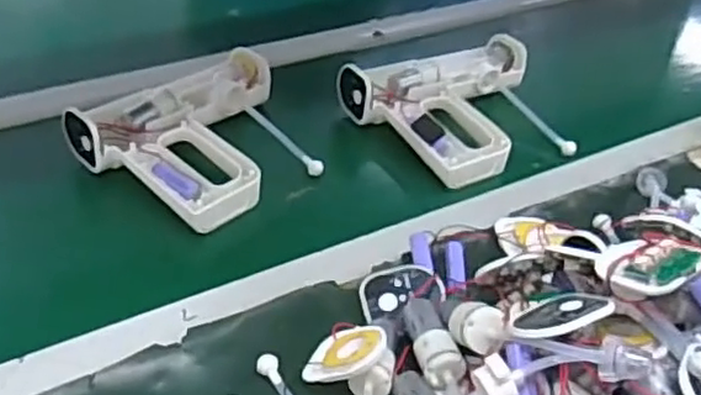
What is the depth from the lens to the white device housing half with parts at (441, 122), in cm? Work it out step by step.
Edge pixels: (338, 74), (576, 152)
True size across the view ≈ 25.1 cm
Apparent size = √((576 − 338)² + (152 − 74)²) = 250 px
Focal length ≈ 770 px
Depth = focal length × true size ÷ apparent size = 770 × 25.1 ÷ 250 = 77.3 cm
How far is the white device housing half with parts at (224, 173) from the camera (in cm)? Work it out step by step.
Edge pixels: (79, 163), (269, 64)
True size across the view ≈ 19.6 cm
Apparent size = √((269 − 79)² + (163 − 64)²) = 214 px
Depth = focal length × true size ÷ apparent size = 770 × 19.6 ÷ 214 = 70.5 cm
